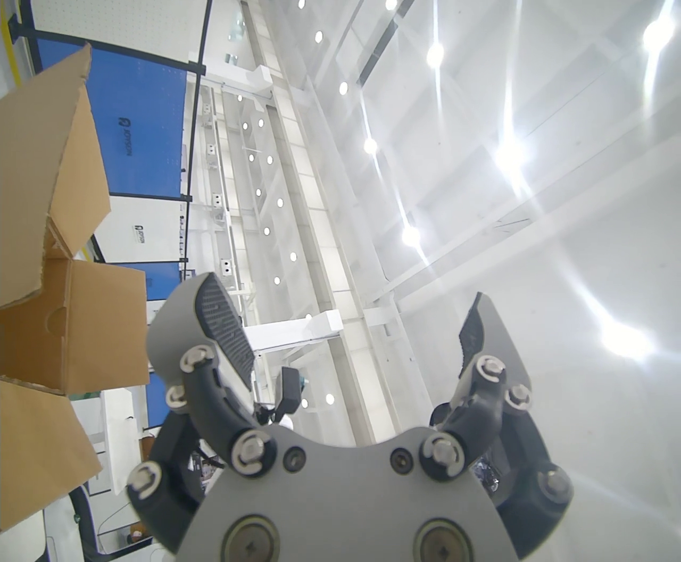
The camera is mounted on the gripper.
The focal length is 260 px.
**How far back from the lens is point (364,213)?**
The camera is 472.4 cm from point (364,213).

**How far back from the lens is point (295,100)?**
The camera is 533.3 cm from point (295,100).

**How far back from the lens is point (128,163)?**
The camera is 223.6 cm from point (128,163).

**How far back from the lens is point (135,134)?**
The camera is 204.2 cm from point (135,134).

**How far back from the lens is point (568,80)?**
The camera is 213.3 cm from point (568,80).

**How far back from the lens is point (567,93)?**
The camera is 217.3 cm from point (567,93).

